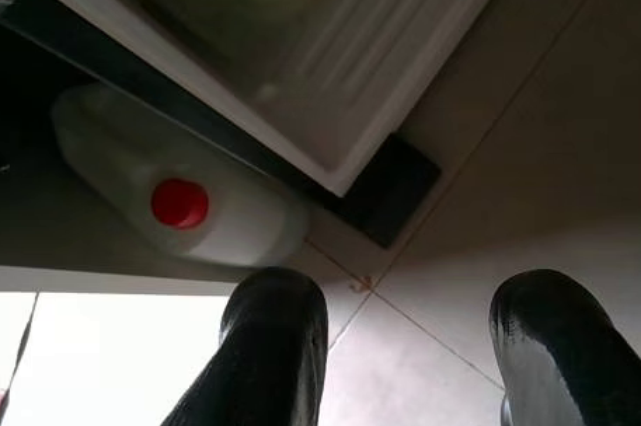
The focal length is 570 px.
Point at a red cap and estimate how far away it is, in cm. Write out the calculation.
Position in the image: (180, 199)
Opposite edges: (150, 203), (208, 203)
Size in pixels = 208 - 150 = 58 px
True size ~ 4.4 cm
Depth = focal length * true size / size in pixels = 570 * 4.4 / 58 = 43.2 cm
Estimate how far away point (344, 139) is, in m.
0.574
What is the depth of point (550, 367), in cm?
7.5
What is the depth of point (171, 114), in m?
0.324
